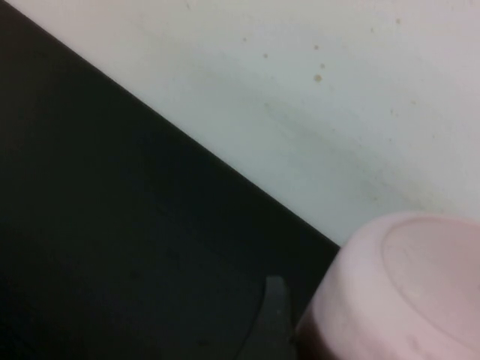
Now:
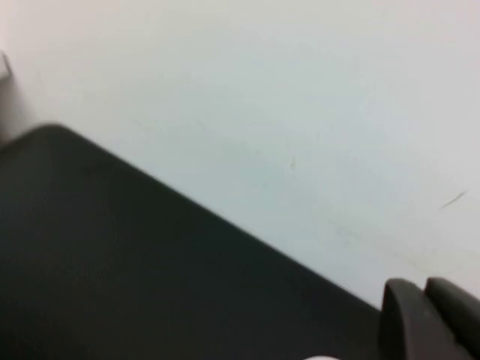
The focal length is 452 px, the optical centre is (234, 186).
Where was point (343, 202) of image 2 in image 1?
[388, 147]
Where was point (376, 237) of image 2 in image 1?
[423, 202]
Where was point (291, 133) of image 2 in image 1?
[334, 25]
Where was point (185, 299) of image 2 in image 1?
[137, 261]
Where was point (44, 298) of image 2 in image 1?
out of view
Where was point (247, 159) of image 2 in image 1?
[252, 64]
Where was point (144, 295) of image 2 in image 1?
[76, 250]
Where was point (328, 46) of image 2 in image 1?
out of view
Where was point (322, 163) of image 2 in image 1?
[373, 82]
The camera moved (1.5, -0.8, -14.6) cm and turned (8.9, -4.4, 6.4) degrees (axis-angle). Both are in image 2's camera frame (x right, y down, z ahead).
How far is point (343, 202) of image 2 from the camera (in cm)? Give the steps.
Match in image 1: (388, 147)
Lens distortion: small
With the camera's turn undone = (388, 147) rotated by (-8.9, 4.4, -6.4) degrees = (426, 198)
Parallax in x = 426 - 343 = 83 px
Pixels from centre = 426 - 234 = 192 px
Depth = (focal length * move right - pixels from centre * move ahead) / parallax = (452 * 1.5 - 192 * (-14.6)) / 83 = (678 - (-2803.2)) / 83 = 3481.2 / 83 = 41.9 cm
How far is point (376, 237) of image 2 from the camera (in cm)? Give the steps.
Match in image 1: (423, 202)
Lens distortion: small
With the camera's turn undone = (423, 202) rotated by (-8.9, 4.4, -6.4) degrees = (473, 251)
Parallax in x = 473 - 376 = 97 px
Pixels from centre = 473 - 234 = 239 px
Depth = (focal length * move right - pixels from centre * move ahead) / parallax = (452 * 1.5 - 239 * (-14.6)) / 97 = (678 - (-3489.4)) / 97 = 4167.4 / 97 = 43.0 cm
